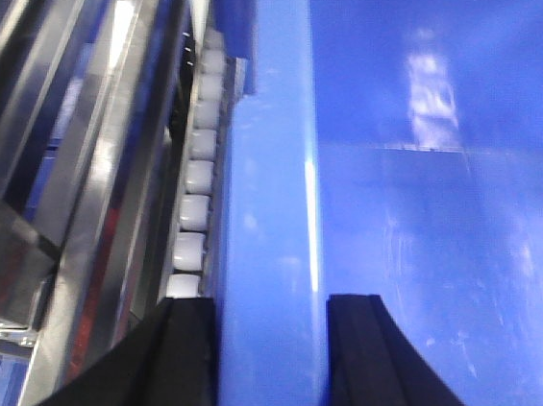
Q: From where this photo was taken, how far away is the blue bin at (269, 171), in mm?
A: Its depth is about 105 mm.
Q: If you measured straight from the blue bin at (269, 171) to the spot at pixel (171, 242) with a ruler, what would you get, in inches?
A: I get 11.5 in.
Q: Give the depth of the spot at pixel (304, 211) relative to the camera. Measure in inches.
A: The spot at pixel (304, 211) sits about 4.0 in away.
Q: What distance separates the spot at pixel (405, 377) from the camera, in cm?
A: Estimated at 8.2 cm.
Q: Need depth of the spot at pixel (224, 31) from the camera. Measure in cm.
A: Estimated at 47.6 cm.
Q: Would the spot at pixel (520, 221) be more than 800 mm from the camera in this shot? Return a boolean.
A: false
